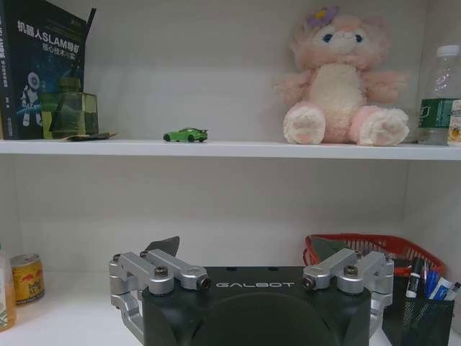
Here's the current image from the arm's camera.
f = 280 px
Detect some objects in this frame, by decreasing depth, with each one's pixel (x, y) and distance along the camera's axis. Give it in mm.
- red plastic basket: [397, 246], 679 mm
- yellow drink can: [27, 271], 580 mm
- green glass bottle: [69, 112], 534 mm
- pink plush toy: [336, 56], 528 mm
- dark blue book: [40, 41], 523 mm
- clear plastic water bottle: [443, 88], 510 mm
- marker pen: [418, 262], 507 mm
- green toy car: [191, 135], 483 mm
- marker pen: [443, 286], 455 mm
- black mesh pen holder: [426, 322], 452 mm

